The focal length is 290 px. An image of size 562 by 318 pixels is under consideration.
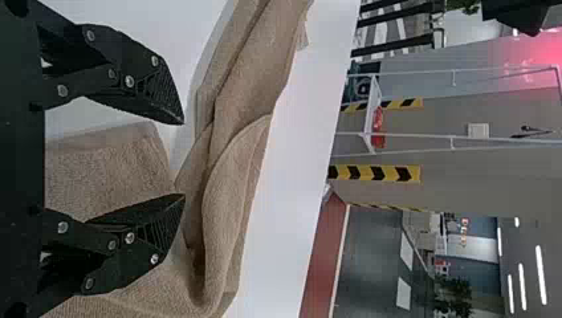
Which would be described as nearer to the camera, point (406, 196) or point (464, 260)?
point (406, 196)

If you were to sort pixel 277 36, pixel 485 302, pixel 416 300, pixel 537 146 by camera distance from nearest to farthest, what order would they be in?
pixel 277 36 → pixel 537 146 → pixel 416 300 → pixel 485 302

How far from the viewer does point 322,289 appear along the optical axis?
8.627ft

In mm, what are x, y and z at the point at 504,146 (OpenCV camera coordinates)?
(1363, -71, 1774)

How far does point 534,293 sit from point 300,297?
9.520 meters

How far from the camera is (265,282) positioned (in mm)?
433

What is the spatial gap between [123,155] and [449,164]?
7.097ft

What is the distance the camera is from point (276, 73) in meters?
0.394

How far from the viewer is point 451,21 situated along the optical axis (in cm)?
833.6

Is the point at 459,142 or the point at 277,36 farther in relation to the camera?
the point at 459,142

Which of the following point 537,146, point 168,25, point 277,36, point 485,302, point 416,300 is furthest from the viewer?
point 485,302

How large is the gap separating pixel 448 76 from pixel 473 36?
7.220 m

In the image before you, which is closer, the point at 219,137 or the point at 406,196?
the point at 219,137

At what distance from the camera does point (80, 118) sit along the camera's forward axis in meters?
0.234

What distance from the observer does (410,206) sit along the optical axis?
103.43 inches

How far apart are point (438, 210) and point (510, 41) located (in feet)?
4.789

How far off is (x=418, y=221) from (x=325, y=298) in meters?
4.458

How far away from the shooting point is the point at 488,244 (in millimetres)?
12463

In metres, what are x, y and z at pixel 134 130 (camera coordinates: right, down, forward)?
(-0.136, -0.025, 0.258)

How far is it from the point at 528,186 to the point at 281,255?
2068 millimetres

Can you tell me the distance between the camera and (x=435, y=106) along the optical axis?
7.392ft

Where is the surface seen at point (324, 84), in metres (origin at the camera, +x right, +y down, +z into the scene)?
(0.083, -0.158, 0.615)

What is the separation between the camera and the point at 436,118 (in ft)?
7.219
